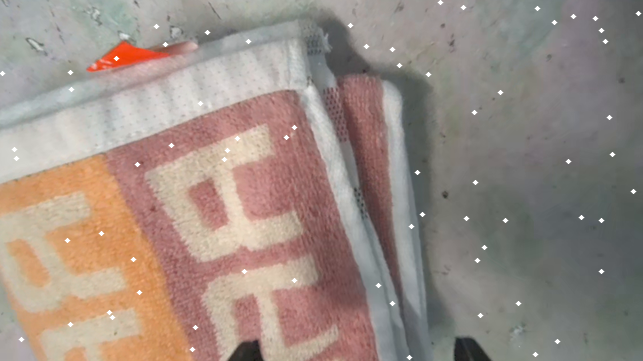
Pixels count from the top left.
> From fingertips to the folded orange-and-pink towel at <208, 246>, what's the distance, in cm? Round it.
About 6 centimetres
